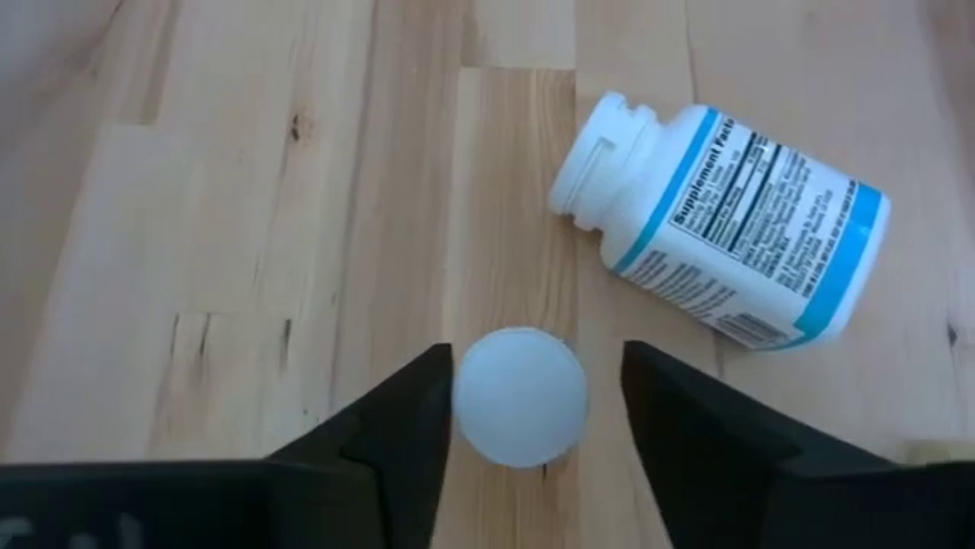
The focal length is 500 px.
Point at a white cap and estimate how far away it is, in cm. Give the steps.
Location: (520, 383)
Edges: (520, 328), (520, 467)
Size in pixels = 467 - 328 = 139 px
True size ≈ 2.6 cm
Distance from the camera = focal length * true size / size in pixels = 500 * 2.6 / 139 = 9.4 cm
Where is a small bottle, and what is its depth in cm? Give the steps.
Location: (742, 229)
Edges: (572, 149), (860, 292)
Size in pixels = sqrt((860 - 572)^2 + (292 - 149)^2) = 322 px
True size ≈ 8.2 cm
Distance from the camera = focal length * true size / size in pixels = 500 * 8.2 / 322 = 12.7 cm
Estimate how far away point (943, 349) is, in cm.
15.6
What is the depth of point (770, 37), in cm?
19.0
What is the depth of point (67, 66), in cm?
18.8
